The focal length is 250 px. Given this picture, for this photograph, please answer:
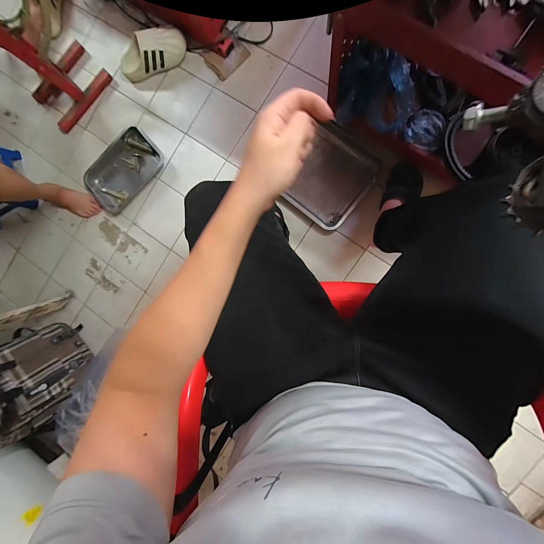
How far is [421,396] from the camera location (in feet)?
0.984

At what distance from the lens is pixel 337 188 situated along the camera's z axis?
0.848m

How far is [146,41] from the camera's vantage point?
2.616 ft

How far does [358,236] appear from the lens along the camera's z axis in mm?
821

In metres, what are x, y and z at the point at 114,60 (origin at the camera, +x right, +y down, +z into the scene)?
(-0.578, -0.779, 0.901)

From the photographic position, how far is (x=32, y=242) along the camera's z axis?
3.376ft

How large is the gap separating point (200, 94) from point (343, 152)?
0.549m

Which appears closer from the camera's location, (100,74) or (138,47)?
(138,47)

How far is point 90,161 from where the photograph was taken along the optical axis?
0.960 meters

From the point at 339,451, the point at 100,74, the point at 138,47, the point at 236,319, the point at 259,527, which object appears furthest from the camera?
the point at 100,74

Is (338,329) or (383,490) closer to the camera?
(383,490)

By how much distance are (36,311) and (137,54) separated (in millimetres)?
968

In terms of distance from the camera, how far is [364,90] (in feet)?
2.168

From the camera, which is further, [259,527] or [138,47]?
[138,47]

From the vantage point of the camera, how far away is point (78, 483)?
0.175 m

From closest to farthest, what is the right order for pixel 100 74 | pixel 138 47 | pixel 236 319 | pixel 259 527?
pixel 259 527 < pixel 236 319 < pixel 138 47 < pixel 100 74

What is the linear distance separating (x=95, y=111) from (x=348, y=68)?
92.0 centimetres

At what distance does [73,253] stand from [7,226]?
1.086 ft

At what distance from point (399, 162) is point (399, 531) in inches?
32.98

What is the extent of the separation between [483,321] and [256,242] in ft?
0.990

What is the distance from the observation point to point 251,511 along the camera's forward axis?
0.166 m

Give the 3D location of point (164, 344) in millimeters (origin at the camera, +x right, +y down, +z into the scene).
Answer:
(-104, 70, 237)

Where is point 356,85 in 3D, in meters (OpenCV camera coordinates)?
(0.225, -0.495, 0.652)
